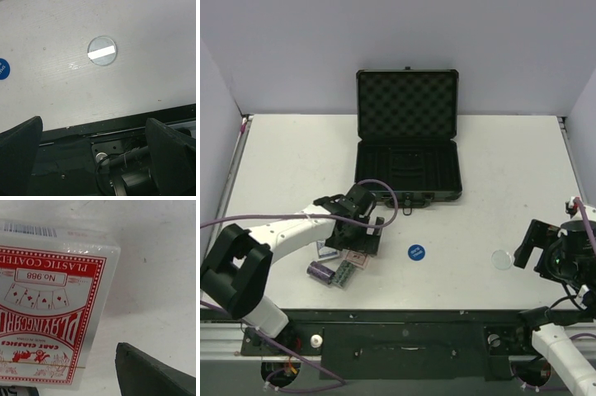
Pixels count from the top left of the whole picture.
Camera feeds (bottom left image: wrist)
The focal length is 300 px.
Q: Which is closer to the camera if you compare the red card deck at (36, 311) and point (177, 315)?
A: the red card deck at (36, 311)
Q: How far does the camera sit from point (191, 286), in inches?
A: ~6.9 inches
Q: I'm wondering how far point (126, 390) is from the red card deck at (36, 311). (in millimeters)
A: ~55 millimeters
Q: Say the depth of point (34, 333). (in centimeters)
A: ~14.7 centimeters
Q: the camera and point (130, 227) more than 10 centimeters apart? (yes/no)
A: yes
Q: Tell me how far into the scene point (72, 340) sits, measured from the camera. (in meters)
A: ~0.155 meters
